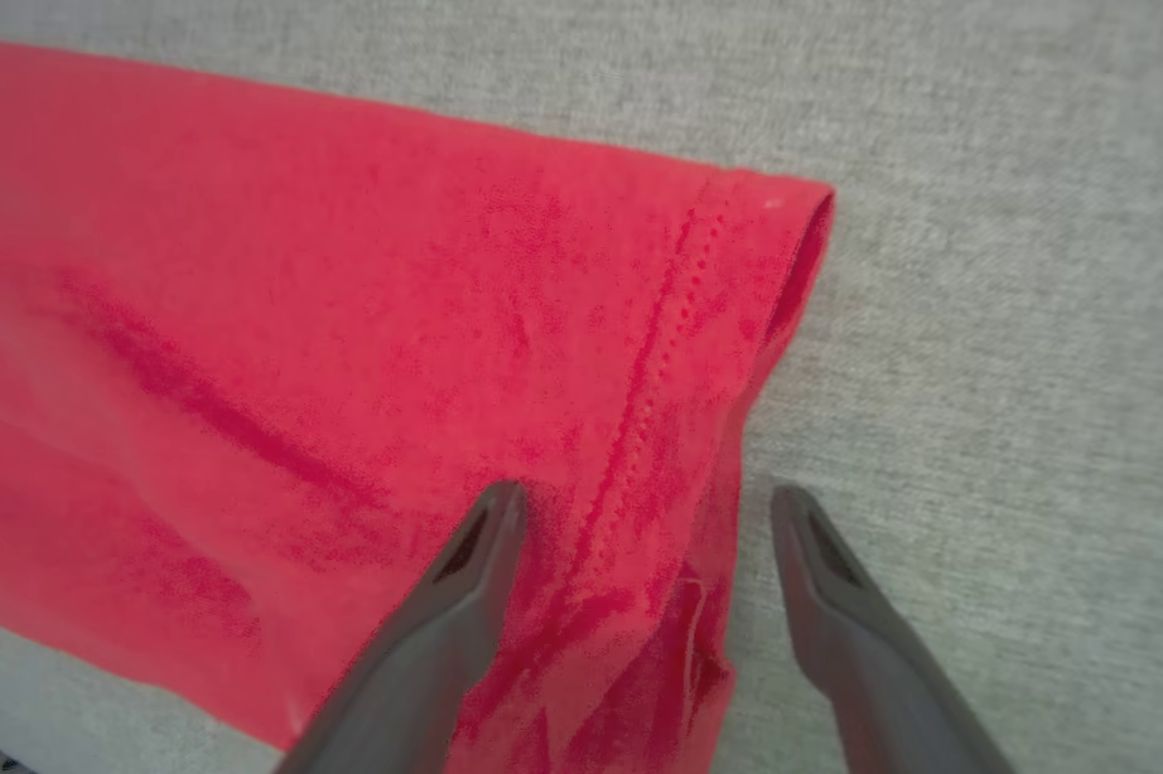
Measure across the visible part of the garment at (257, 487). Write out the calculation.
Real span ≈ 14.1 cm
Endpoints: (216, 715), (328, 97)
Span in the image = √((328 − 216)² + (715 − 97)²) = 628 px
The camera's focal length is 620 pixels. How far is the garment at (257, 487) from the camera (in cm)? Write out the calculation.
Depth = focal length × real span ÷ span in the image = 620 × 14.1 ÷ 628 = 13.9 cm
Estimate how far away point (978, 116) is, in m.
0.10
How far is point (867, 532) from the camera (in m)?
0.10
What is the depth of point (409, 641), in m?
0.07
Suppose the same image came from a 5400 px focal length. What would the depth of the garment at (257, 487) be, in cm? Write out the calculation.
Depth = focal length × real span ÷ span in the image = 5400 × 14.1 ÷ 628 = 121.2 cm
